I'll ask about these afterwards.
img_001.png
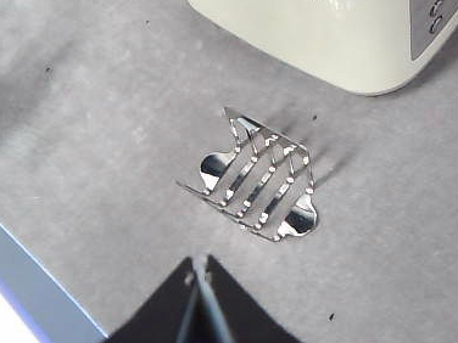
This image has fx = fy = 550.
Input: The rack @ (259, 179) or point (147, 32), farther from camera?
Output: point (147, 32)
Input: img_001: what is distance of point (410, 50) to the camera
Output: 15.7 inches
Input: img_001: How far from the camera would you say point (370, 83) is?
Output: 16.7 inches
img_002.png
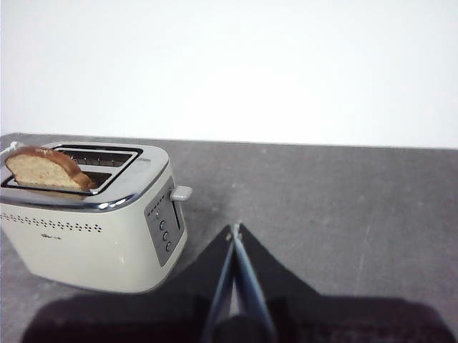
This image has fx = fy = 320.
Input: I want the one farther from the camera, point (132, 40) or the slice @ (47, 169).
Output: point (132, 40)
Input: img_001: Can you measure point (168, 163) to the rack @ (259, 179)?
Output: 3.5 inches
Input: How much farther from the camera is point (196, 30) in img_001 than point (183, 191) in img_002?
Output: 3.2 inches
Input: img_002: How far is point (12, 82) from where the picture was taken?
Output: 38.0 inches
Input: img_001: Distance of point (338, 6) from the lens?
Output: 13.5 inches
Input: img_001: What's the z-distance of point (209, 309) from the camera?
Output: 4.1 inches
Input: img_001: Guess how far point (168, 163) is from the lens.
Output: 19.6 inches
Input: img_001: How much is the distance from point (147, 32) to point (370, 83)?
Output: 9.7 inches
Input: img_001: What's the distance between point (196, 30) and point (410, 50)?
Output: 8.7 inches
